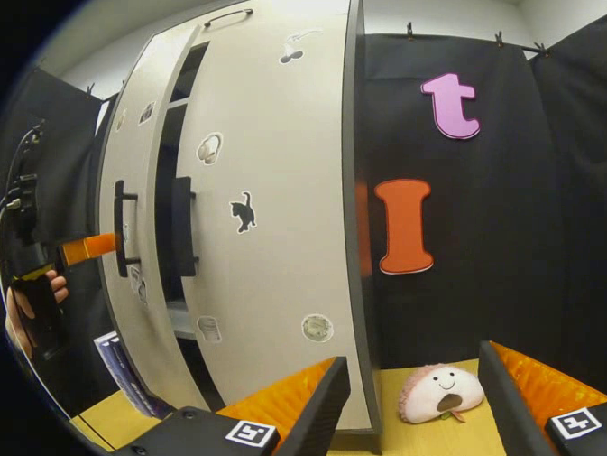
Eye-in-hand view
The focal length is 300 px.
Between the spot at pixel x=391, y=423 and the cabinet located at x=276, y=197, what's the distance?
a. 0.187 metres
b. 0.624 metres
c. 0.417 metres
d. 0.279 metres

b

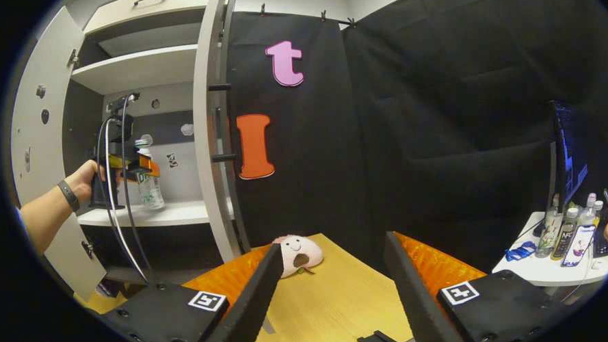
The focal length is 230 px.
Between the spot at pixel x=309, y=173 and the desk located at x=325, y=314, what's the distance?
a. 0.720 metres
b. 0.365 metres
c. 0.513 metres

a

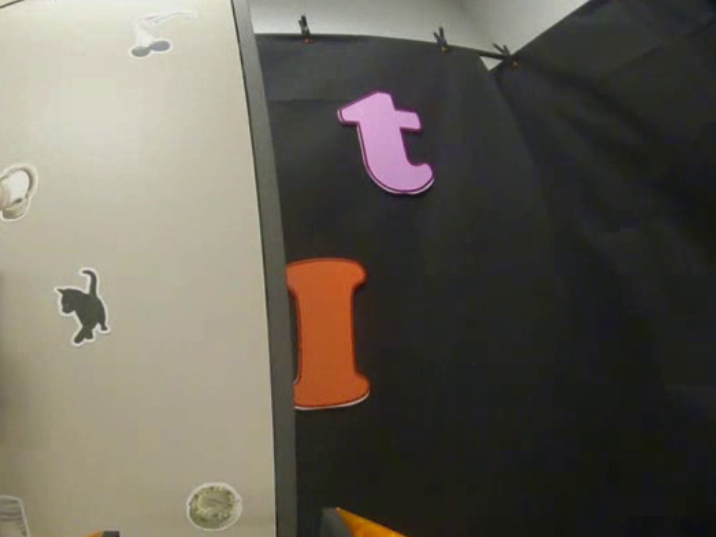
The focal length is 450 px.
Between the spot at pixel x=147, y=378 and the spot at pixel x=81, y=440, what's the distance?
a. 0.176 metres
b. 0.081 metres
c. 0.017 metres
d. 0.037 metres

b

